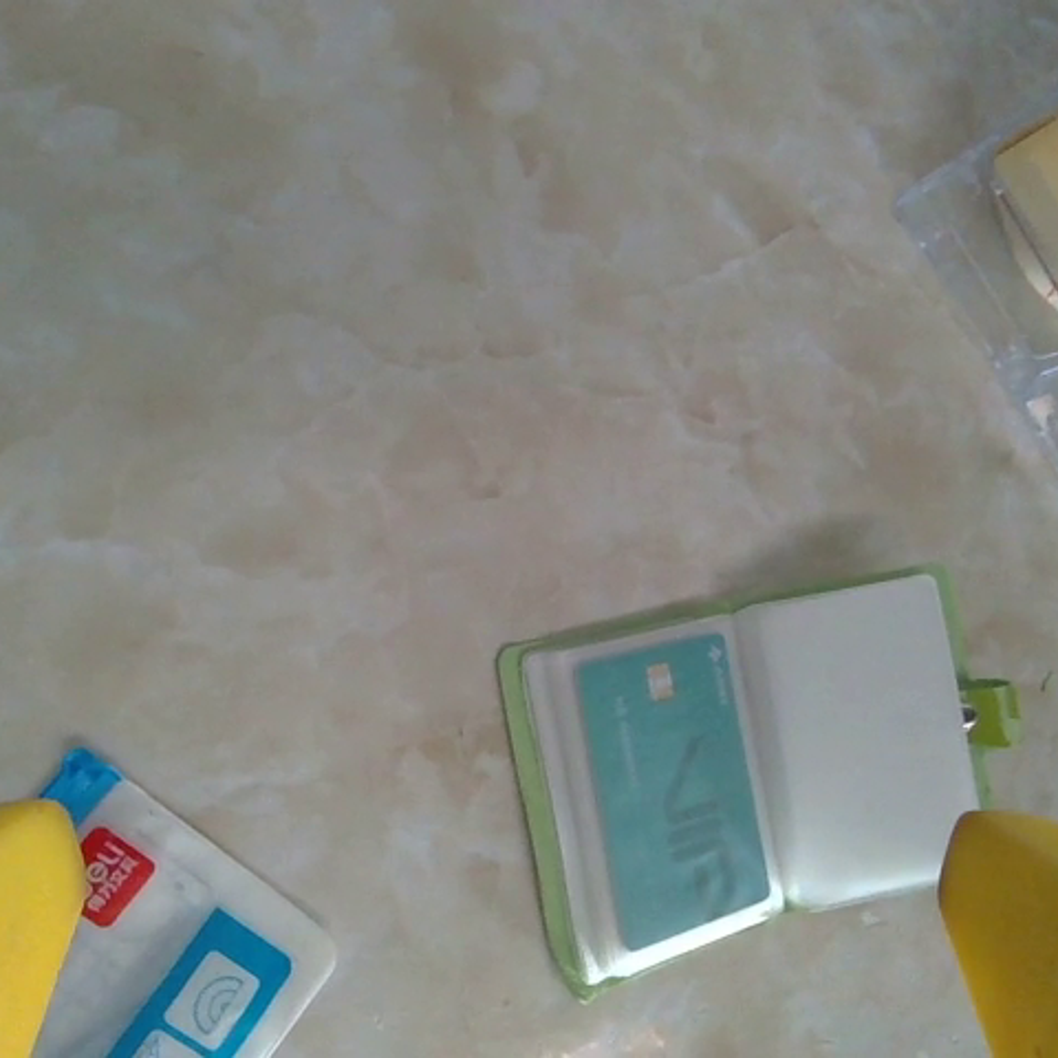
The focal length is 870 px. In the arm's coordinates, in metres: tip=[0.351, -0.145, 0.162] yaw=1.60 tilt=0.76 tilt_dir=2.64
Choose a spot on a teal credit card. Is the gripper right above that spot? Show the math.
Teal credit card: pixel (673, 781)
Where the gripper would land: (263, 760)
Error right in the image ≈ 0.120 m
Error up in the image ≈ -0.010 m
Image right, in the arm's axes = (cos(yaw), sin(yaw)) = (cos(1.60), sin(1.60)) = (-0.029, 1.000)
Image up, in the arm's axes = (-sin(yaw), cos(yaw)) = (-1.000, -0.029)
Move = error right × image right + error up × image up = 0.120 × (-0.029, 1.000) + (-0.010) × (-1.000, -0.029) = (0.007, 0.120) m
Target = tip + move = (0.351, -0.145) + (0.007, 0.120) = (0.358, -0.025) m
Distance to move = √(0.007² + 0.120²) = 0.120 m
Lined up (within 0.02 m)? 0.120 ≥ 0.02, so no
